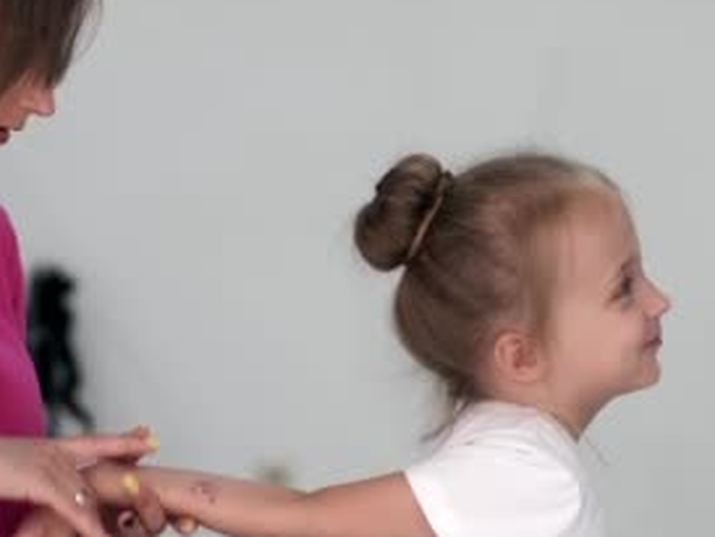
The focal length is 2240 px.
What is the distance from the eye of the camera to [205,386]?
259 inches

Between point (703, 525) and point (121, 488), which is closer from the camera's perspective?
point (121, 488)

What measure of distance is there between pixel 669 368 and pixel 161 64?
173cm

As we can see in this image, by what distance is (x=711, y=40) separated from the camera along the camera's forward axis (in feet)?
21.4

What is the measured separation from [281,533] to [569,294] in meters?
0.37

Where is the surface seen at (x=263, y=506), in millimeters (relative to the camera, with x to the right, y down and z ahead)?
(-85, 214, 2005)

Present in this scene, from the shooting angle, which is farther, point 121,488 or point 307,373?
point 307,373

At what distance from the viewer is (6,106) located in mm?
1675

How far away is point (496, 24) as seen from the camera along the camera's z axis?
6546mm

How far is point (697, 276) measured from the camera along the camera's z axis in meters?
6.55

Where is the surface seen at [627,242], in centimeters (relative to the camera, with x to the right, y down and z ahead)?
(26, -3, 217)

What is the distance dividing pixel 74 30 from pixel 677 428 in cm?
505

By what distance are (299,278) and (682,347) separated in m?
1.13

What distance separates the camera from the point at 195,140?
6.57m

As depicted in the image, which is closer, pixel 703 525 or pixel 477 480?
pixel 477 480

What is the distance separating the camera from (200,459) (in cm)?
659

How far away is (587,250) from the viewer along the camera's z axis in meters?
2.15

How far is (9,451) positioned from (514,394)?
0.71 m

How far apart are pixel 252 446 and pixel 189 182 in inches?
31.5

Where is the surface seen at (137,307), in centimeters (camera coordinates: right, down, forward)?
(-65, 12, 658)

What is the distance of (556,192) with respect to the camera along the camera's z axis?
2163mm
